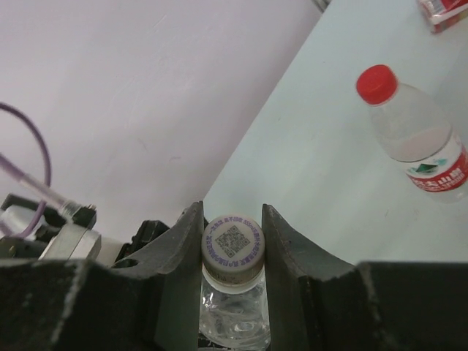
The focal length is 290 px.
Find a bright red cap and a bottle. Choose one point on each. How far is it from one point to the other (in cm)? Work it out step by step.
Bright red cap: at (376, 85), depth ~ 24.3 cm
Bottle: at (414, 133), depth ~ 26.8 cm
Offset in the image plane ~ 6.2 cm
Depth offset = 26.8 - 24.3 = 2.5 cm
Total distance = sqrt(offset in the image plane**2 + depth offset**2) = sqrt(6.2**2 + 2.5**2) = 6.7 cm
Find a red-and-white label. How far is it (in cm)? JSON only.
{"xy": [442, 172], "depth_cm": 30.4}
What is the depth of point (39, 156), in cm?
66.4
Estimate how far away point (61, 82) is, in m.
0.63
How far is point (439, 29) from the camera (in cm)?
47.8
